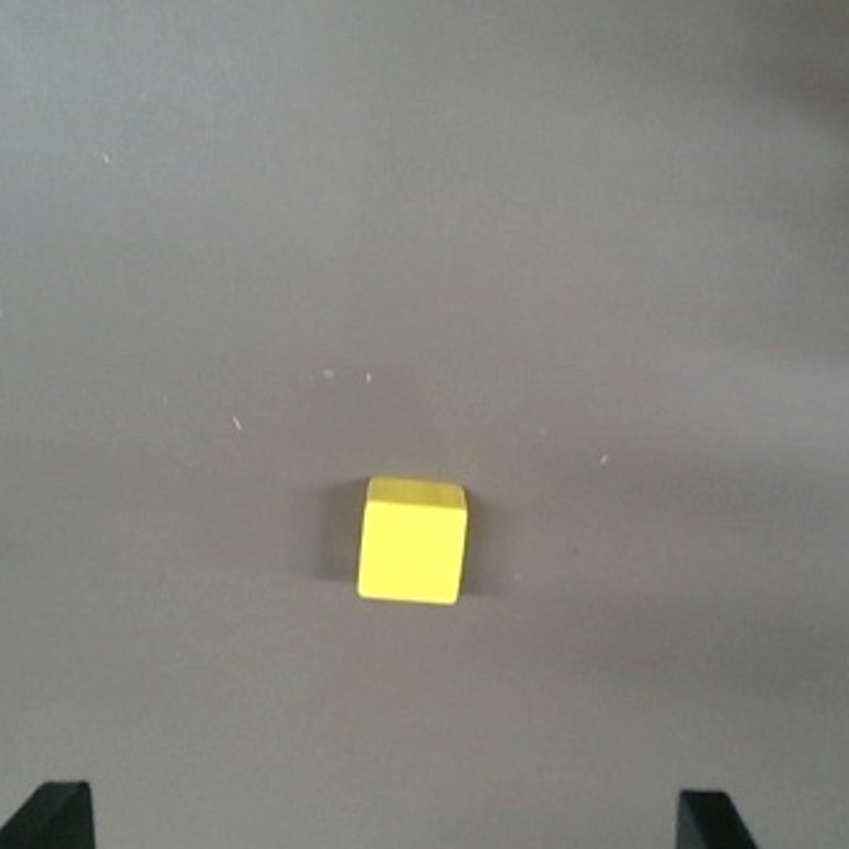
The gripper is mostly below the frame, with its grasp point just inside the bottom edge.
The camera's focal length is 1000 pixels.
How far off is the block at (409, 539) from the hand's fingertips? 319 mm
